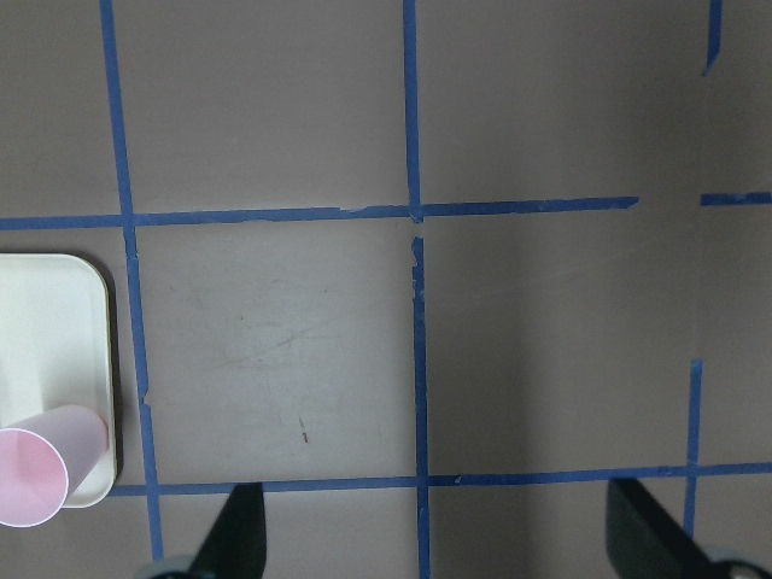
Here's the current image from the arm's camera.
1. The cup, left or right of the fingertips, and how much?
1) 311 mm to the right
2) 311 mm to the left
2
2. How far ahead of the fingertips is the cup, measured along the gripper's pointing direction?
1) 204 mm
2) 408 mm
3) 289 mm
3
